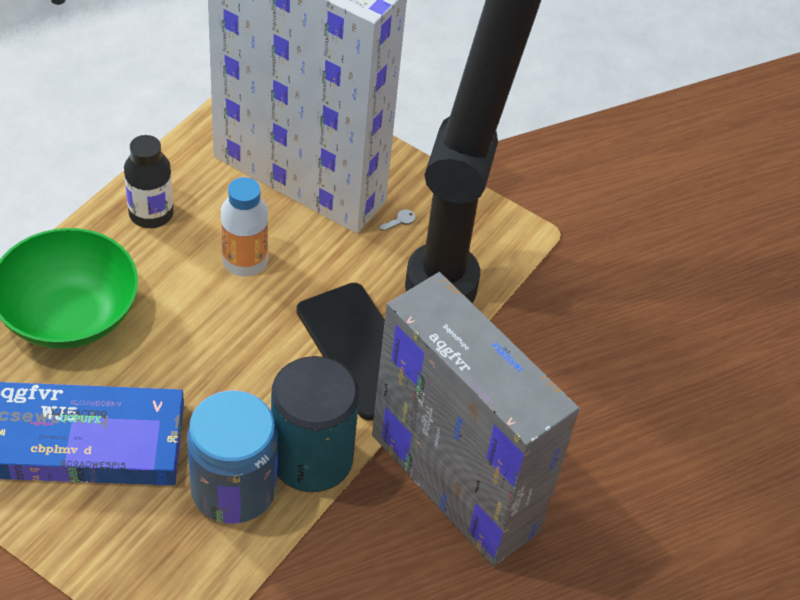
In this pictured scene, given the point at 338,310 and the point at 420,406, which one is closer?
the point at 420,406

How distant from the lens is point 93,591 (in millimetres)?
1193

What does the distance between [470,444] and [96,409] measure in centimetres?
34.6

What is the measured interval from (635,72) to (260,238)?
1.57 metres

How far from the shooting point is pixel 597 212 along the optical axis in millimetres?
1502

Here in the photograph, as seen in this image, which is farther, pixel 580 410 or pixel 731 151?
pixel 731 151

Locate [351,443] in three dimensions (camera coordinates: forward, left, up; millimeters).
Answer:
(1237, 42, -124)

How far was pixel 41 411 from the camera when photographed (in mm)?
1266

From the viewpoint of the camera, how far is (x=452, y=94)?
8.876 feet

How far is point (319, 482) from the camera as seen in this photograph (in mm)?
1250

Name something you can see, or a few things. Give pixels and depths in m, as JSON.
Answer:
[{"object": "box", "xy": [470, 417], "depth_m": 1.133}, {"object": "bottle", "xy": [148, 183], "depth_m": 1.388}]

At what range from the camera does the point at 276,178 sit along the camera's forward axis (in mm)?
1468

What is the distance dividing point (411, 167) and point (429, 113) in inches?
46.06

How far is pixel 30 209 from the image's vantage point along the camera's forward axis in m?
2.45

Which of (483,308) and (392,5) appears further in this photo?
(483,308)

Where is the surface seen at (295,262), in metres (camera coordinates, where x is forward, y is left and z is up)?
(1.426, 0.104, 0.037)

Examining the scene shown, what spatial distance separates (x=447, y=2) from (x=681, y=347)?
161.0cm

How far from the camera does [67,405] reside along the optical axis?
127.2 centimetres
